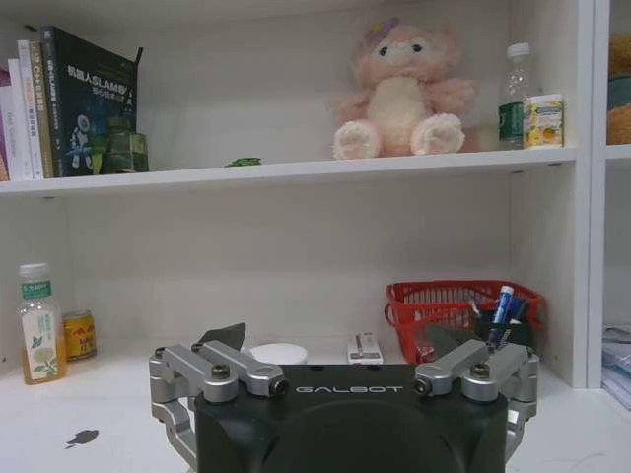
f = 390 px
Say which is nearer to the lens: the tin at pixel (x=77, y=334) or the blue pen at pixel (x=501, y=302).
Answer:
The blue pen, it seems.
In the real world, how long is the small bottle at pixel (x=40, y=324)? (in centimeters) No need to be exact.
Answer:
It's 20 centimeters long.
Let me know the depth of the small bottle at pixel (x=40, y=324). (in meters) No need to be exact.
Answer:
0.66 meters from the camera.
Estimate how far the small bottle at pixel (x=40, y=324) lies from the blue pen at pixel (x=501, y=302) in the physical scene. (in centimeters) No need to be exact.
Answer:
Around 75 centimeters, point to point.
